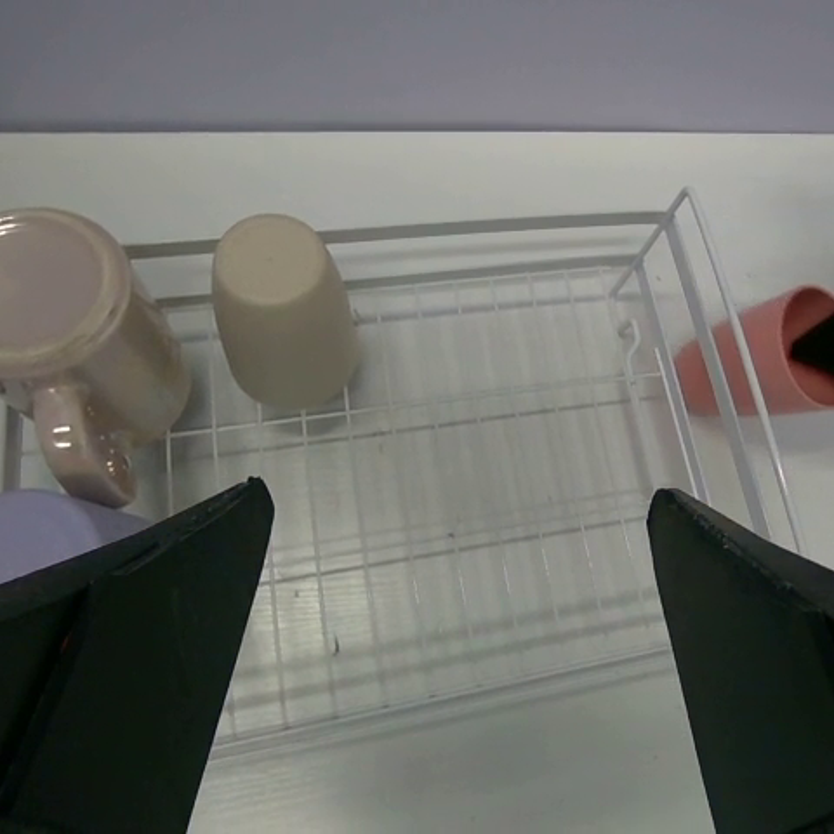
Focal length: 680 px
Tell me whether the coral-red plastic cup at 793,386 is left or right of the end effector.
right
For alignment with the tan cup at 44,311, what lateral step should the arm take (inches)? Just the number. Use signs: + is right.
-7.2
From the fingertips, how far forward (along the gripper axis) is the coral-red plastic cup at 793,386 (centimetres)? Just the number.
19.0
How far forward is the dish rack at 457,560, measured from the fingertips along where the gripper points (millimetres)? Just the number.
131
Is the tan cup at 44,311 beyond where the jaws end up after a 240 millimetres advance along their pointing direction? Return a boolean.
False
